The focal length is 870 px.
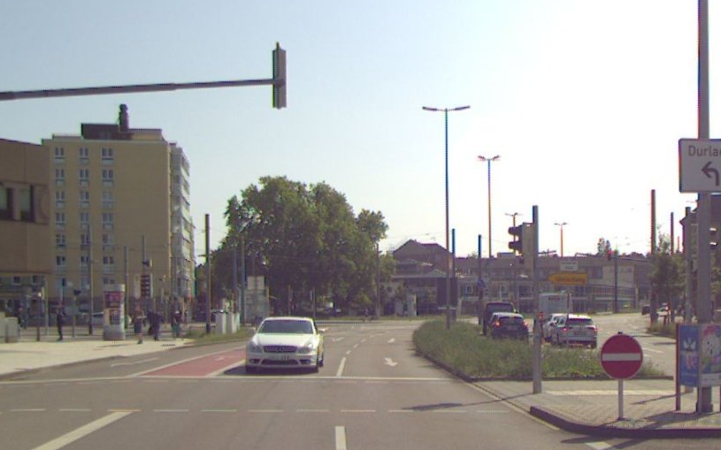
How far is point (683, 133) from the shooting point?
1248 centimetres

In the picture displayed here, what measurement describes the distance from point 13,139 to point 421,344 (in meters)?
16.8

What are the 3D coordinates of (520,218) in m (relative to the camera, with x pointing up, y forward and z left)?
(0.10, 16.84, -3.13)

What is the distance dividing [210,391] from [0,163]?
21.2 meters

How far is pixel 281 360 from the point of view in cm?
2159

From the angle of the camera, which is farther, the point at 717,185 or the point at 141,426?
the point at 717,185

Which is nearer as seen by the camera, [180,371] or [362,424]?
[362,424]

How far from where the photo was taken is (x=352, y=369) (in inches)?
819

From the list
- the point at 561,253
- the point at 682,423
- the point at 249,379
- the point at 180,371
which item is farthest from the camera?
the point at 561,253

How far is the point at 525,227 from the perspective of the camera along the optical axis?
16.9 m

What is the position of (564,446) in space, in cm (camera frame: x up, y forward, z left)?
(-236, 935, -227)

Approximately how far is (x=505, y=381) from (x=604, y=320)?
5867 millimetres

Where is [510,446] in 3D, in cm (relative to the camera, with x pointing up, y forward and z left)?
(-235, 936, -166)

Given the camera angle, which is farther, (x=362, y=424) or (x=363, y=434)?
(x=362, y=424)

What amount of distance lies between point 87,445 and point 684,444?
6.58m

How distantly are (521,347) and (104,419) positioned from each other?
429 inches

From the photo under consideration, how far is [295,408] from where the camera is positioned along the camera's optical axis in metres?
12.6

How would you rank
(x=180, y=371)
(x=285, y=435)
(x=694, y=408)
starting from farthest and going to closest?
(x=180, y=371)
(x=694, y=408)
(x=285, y=435)

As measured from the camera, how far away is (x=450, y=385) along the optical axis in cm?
1699

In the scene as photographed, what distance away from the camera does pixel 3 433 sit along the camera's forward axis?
32.9 ft

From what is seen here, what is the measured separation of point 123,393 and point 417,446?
733 centimetres

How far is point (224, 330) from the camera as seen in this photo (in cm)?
4583

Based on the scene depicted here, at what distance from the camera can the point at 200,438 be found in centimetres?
982
